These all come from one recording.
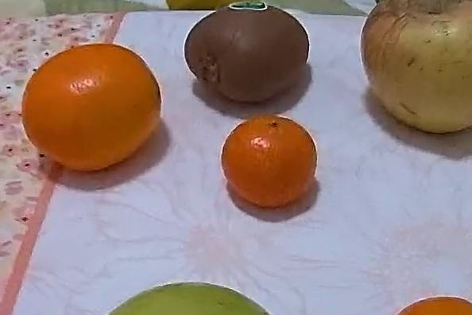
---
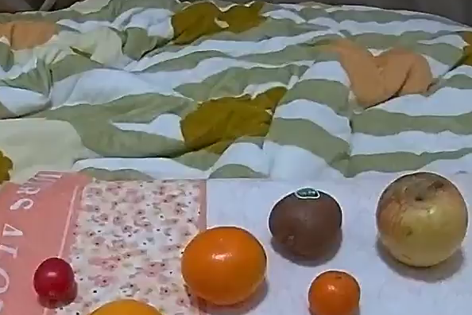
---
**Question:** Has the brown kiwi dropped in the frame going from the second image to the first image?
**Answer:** no

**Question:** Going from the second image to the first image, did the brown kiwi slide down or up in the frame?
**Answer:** up

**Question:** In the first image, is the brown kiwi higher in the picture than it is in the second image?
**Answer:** yes

